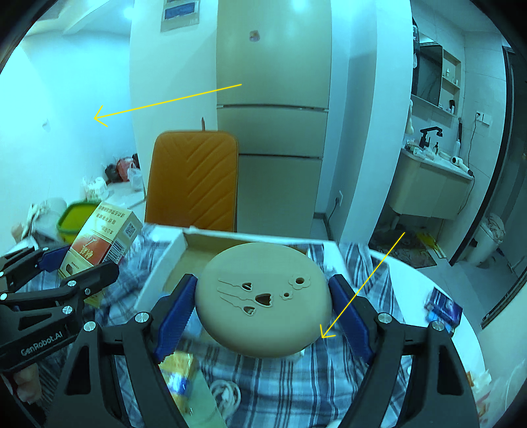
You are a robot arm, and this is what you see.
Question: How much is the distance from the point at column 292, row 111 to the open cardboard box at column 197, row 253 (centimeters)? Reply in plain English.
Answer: The distance separating the point at column 292, row 111 and the open cardboard box at column 197, row 253 is roughly 75.2cm.

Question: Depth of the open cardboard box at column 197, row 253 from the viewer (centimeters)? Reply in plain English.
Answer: The distance between the camera and the open cardboard box at column 197, row 253 comes out to 36.9cm.

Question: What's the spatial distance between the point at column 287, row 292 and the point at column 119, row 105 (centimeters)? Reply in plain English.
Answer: The distance separating the point at column 287, row 292 and the point at column 119, row 105 is roughly 348.3cm.

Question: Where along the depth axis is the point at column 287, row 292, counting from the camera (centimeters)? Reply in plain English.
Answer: From where the picture was taken, the point at column 287, row 292 is about 10.0cm away.

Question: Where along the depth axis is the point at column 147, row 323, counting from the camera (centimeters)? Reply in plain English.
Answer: The distance between the camera and the point at column 147, row 323 comes out to 6.6cm.

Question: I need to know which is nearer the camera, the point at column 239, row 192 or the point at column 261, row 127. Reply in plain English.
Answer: Comparing the point at column 239, row 192 with the point at column 261, row 127, the nearer to the camera is the point at column 261, row 127.

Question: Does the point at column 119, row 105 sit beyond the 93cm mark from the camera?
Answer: yes

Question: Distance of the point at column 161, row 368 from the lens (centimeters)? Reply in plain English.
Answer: In camera coordinates, the point at column 161, row 368 has a depth of 17.8cm.

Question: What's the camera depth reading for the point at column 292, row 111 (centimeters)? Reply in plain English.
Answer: The point at column 292, row 111 lies at roughly 80.5cm from the camera.

